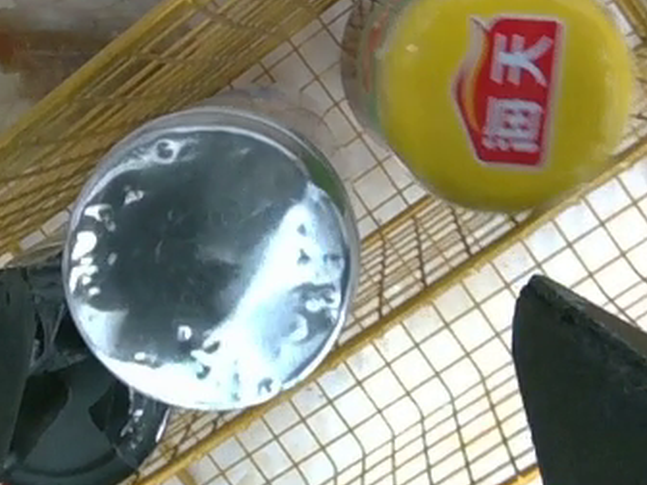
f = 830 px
Under 0.3 m from the camera, the point at (x=52, y=366)?

Yes

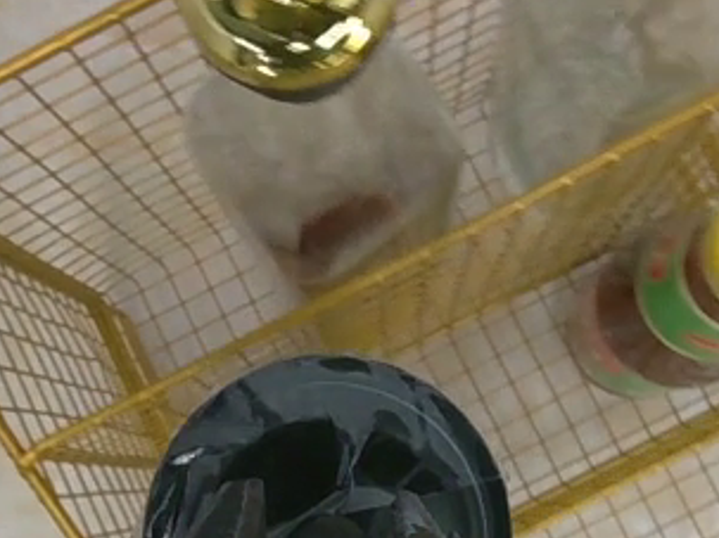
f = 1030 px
Under 0.4 m from the camera, the point at (x=319, y=399)?

Yes

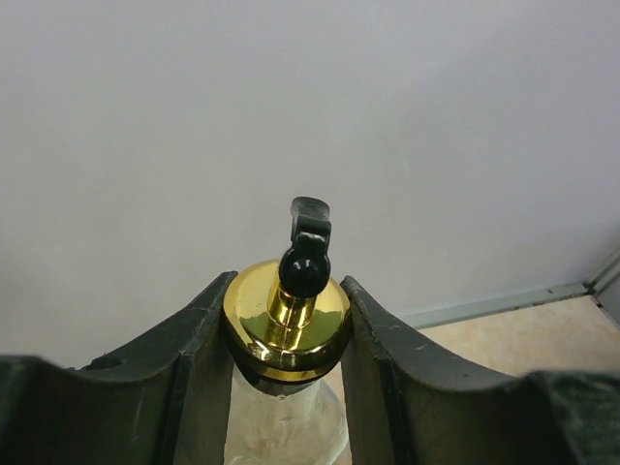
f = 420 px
Under 0.2 m from the camera, the point at (x=98, y=118)?

No

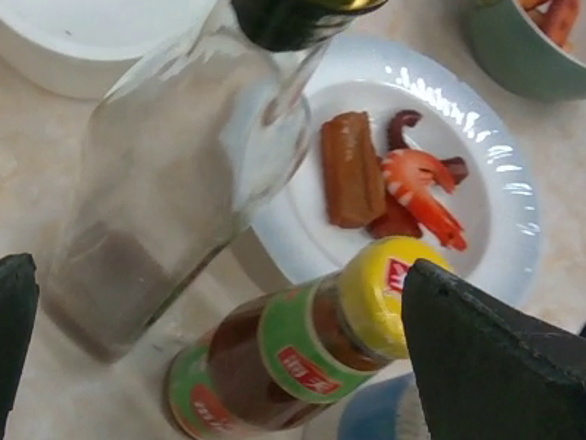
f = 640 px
Under 0.7 m from the camera, the point at (x=21, y=30)?

Yes

